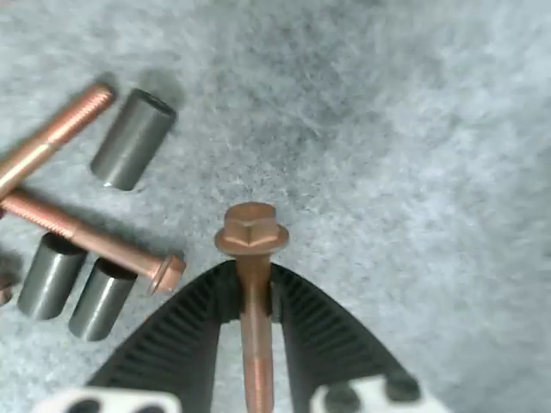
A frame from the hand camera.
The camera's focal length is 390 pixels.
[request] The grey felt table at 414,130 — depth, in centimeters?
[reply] 15.7 centimeters
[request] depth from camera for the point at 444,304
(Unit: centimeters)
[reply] 18.7 centimeters
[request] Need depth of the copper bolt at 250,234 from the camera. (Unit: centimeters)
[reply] 10.9 centimeters
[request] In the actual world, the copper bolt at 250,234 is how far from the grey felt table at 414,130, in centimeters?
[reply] 8.8 centimeters
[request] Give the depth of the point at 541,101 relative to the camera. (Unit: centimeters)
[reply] 15.5 centimeters
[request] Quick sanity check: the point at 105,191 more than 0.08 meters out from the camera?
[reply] yes
